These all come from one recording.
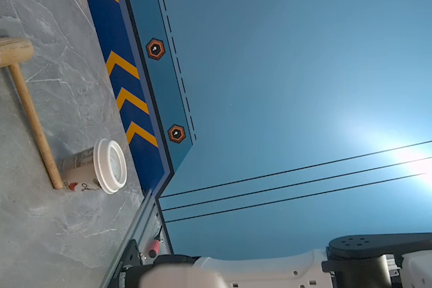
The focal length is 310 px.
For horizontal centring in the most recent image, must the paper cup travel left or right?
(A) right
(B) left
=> (A) right
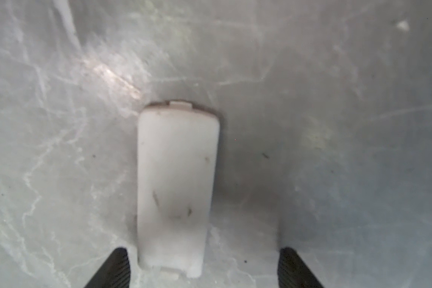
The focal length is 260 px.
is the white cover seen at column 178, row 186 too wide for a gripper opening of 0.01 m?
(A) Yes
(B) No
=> (A) Yes
